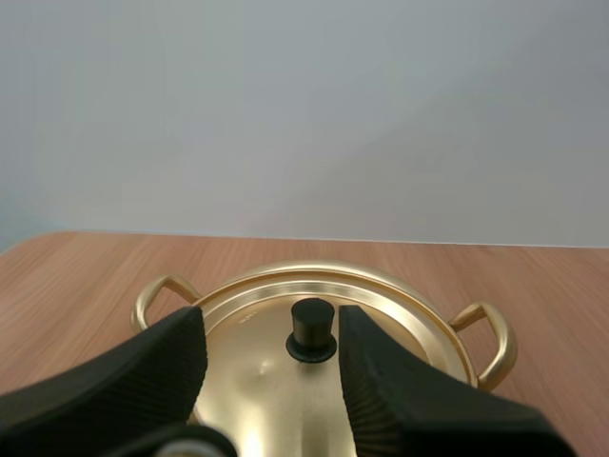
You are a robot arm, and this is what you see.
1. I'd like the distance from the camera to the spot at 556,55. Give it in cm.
33.8 cm.
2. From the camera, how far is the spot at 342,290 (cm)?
26.6 cm.
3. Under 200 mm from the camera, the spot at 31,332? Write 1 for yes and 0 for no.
0
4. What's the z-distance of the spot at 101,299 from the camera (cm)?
34.5 cm.
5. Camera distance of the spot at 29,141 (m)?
0.393 m.
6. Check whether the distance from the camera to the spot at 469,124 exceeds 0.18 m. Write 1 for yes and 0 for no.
1
